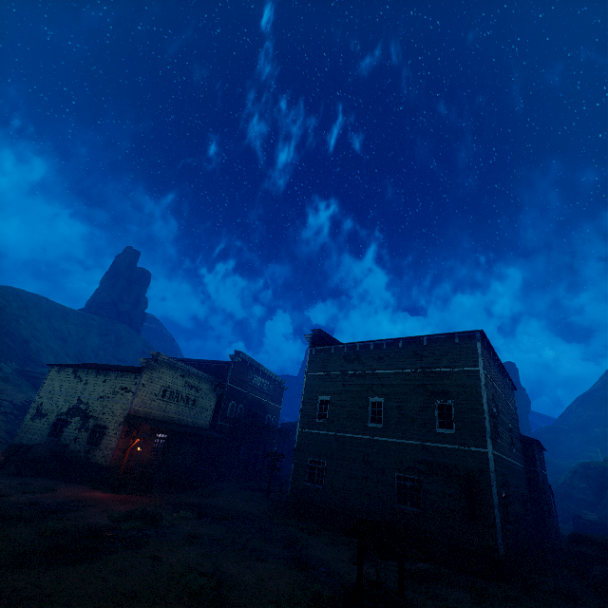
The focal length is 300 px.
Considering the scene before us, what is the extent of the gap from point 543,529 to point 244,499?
869 inches

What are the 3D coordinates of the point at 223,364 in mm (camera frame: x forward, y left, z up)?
(34156, 9019, -6778)

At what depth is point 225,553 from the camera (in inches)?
435

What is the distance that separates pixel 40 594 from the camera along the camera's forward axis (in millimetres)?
6820

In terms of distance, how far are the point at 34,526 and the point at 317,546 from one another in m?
10.9

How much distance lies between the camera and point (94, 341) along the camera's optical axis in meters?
77.0

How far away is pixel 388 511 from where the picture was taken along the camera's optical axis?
16094mm

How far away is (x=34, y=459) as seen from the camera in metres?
18.9

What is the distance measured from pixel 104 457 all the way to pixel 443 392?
21869 mm

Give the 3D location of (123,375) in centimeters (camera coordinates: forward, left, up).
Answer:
(2289, 1356, -540)

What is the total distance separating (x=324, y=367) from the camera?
22.6 metres

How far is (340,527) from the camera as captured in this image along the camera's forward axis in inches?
682

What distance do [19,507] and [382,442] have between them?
1714 cm

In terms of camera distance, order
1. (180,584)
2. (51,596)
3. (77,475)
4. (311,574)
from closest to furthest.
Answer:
(51,596)
(180,584)
(311,574)
(77,475)

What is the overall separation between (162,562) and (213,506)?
31.6 ft

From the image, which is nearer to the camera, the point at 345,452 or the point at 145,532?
the point at 145,532

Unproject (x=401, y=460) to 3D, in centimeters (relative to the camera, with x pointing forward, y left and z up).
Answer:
(1677, -537, -862)

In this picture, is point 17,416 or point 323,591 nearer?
point 323,591

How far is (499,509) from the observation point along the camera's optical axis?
13555mm

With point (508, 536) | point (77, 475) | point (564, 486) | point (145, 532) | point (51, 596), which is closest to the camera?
point (51, 596)

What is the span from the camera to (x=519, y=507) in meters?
18.3

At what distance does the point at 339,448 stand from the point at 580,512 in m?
37.3

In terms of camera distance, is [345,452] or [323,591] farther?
[345,452]
